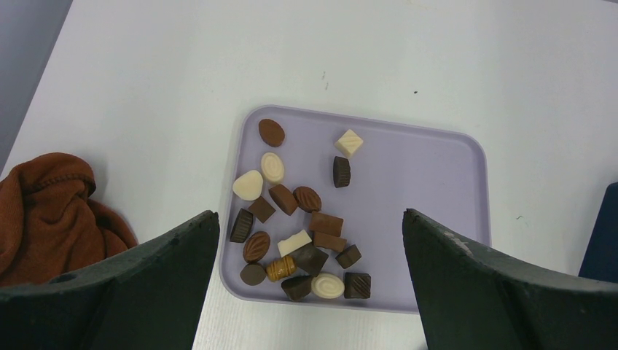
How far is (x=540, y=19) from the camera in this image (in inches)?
19.40

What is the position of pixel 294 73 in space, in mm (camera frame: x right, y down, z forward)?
(-25, -133, 406)

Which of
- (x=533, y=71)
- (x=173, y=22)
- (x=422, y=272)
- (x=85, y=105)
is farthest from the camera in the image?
(x=533, y=71)

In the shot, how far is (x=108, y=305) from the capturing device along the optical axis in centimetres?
6.8

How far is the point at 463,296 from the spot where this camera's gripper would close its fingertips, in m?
0.077

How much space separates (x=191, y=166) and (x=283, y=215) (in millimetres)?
118

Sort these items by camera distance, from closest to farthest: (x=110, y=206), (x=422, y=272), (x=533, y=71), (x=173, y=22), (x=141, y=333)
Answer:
(x=141, y=333) < (x=422, y=272) < (x=110, y=206) < (x=173, y=22) < (x=533, y=71)

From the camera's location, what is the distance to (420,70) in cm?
43.5

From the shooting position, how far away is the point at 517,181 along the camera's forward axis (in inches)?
16.10

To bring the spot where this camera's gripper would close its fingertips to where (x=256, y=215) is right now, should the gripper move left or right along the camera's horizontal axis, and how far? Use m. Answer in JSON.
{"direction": "left", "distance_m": 0.059}

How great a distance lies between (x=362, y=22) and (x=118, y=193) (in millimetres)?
381

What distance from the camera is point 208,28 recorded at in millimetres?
407

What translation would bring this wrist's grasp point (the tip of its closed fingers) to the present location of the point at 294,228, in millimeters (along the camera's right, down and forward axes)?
(-20, 39, 200)

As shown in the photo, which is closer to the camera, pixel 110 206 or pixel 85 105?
pixel 110 206

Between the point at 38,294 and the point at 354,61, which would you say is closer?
the point at 38,294

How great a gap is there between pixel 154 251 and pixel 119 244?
26.2cm

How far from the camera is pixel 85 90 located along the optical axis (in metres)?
0.364

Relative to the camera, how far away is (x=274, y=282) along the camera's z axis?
32.6 cm

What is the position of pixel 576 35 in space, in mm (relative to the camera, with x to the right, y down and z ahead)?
(417, -224, 495)

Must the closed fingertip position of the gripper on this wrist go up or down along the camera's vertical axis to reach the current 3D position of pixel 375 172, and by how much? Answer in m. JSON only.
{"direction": "up", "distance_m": 0.024}

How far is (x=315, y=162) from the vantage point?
1.228ft

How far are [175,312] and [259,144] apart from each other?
11.13 inches

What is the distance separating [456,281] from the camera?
9.2cm

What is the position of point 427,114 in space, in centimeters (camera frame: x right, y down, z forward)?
(15.0, -8.2, 41.7)

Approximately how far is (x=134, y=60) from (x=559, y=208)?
57.1 cm

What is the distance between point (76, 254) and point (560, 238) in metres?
0.541

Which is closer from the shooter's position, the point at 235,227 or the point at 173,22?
the point at 235,227
